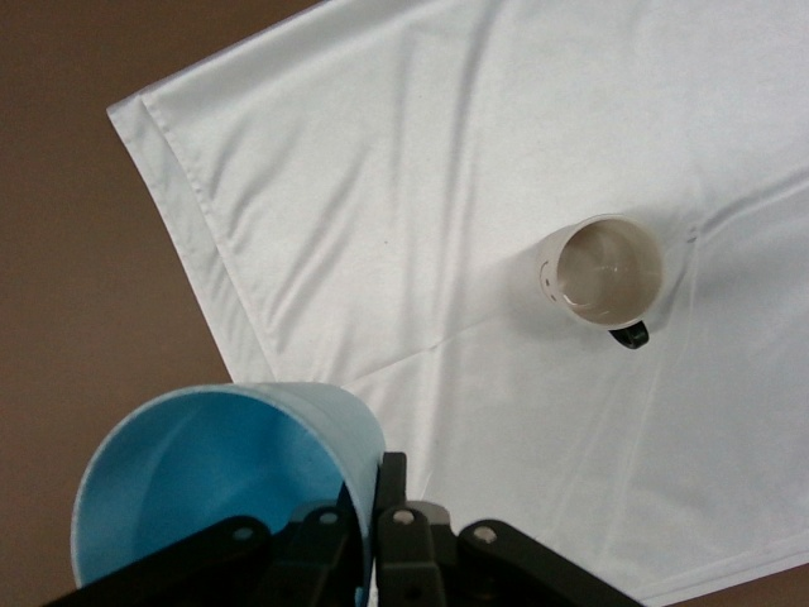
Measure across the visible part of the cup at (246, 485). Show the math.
Real span ≈ 7.7 cm
Edge pixels: (81, 481), (374, 489)
Span in the image = √((374 - 81)² + (489 - 481)²) = 293 px
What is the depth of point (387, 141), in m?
0.476
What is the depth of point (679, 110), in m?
0.463
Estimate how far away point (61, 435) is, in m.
0.524
